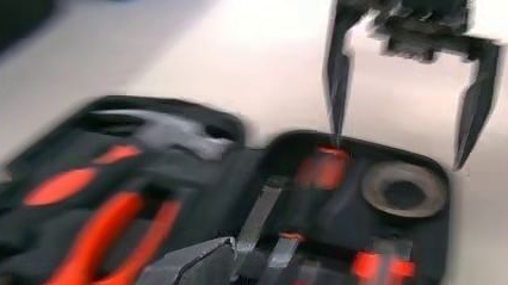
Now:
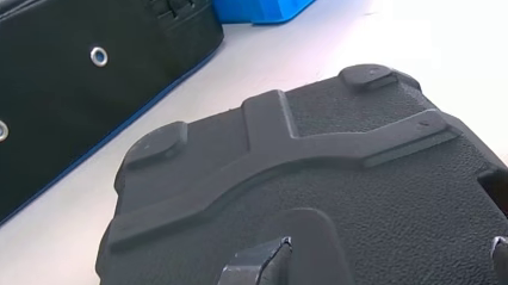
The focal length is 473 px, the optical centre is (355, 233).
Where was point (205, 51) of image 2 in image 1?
[47, 18]
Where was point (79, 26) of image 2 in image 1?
out of view
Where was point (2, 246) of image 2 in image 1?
out of view
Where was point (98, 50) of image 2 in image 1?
out of view
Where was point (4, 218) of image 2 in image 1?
out of view
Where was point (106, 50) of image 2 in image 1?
out of view
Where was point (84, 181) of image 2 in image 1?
out of view
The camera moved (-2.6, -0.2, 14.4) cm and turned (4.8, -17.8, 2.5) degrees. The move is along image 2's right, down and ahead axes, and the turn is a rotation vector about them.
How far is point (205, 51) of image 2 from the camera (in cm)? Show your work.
In image 1: (47, 18)
Lens distortion: too large to triangulate
Depth ≈ 43.6 cm
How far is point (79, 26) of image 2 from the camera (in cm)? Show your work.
In image 1: out of view, so can't triangulate
Depth ≈ 32.9 cm
